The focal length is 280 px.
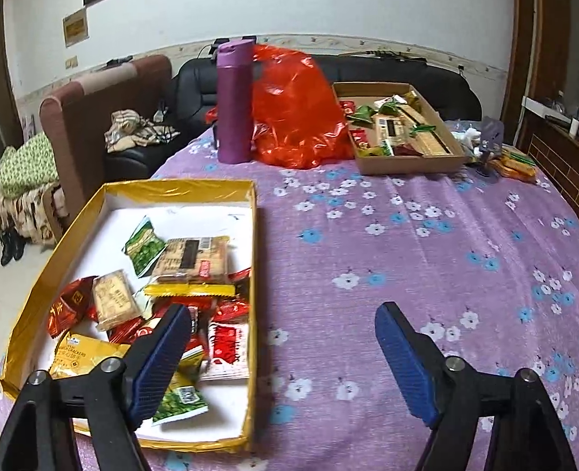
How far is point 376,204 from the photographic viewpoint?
1.308 ft

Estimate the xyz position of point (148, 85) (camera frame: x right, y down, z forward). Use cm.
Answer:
(-84.0, -89.7, 138.5)

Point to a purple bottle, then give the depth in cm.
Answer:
(233,102), 43.6 cm

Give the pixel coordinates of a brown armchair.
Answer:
(80, 125)

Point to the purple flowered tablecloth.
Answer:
(412, 278)

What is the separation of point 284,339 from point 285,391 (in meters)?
0.049

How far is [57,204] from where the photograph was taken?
3.808ft

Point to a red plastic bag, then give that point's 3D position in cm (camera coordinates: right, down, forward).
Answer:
(297,111), at (1.4, -20.9, 45.1)

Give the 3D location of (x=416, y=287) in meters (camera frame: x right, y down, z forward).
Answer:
(0.137, 0.056, 0.284)

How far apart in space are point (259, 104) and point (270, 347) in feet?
1.352

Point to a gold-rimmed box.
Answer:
[250, 245]

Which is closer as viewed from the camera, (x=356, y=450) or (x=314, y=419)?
(x=356, y=450)

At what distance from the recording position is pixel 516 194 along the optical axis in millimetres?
425

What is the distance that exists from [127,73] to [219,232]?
1.445 meters

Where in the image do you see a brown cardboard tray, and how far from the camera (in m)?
[410, 164], 0.436 m

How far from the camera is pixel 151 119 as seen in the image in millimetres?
1448

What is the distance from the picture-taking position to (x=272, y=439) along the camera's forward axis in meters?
0.169

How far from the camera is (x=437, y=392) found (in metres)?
0.064

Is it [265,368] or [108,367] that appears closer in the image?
[108,367]

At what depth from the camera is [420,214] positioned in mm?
384

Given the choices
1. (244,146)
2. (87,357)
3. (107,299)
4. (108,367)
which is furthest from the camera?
(244,146)

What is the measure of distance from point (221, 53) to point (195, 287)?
1.236 ft

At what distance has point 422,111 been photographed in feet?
1.806
